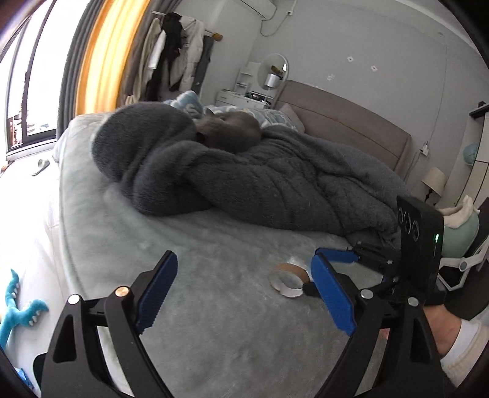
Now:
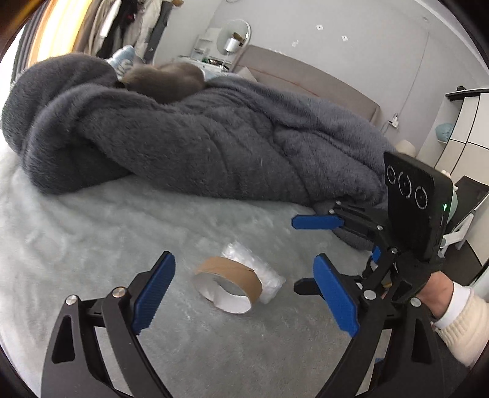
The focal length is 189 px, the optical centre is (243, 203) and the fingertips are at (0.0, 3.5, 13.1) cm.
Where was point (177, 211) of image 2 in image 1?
[251, 236]
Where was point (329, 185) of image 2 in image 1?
[357, 219]
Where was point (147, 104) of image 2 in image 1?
[231, 159]
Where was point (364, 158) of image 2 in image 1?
[383, 198]
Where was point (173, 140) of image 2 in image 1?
[251, 188]
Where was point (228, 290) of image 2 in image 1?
[288, 286]
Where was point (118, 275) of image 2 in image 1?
[220, 273]
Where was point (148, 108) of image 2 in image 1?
[232, 162]
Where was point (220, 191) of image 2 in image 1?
[280, 224]
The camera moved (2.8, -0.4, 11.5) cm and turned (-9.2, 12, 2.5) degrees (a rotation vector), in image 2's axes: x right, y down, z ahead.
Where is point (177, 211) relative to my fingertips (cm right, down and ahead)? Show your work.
Match in image 1: (251, 236)
Lens distortion: too large to triangulate
Estimated depth ≈ 22.7 cm
Right of the camera ≈ -8.3 cm
Down from the camera ≈ 1.0 cm
Offset = (right, down, depth) - fingertips = (-8.3, 1.0, 22.7) - (0.0, 3.5, 13.1) = (-8.3, -2.5, 9.6) cm
Between the fingers? no
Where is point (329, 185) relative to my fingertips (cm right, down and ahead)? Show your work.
Match in image 1: (357, 219)
Lens distortion: too large to triangulate
Estimated depth ≈ 30.7 cm
Right of the camera ≈ 15.3 cm
Down from the camera ≈ -3.1 cm
Offset = (right, down, depth) - fingertips = (15.3, -3.1, 30.7) - (0.0, 3.5, 13.1) = (15.3, -6.6, 17.6) cm
Between the fingers? no
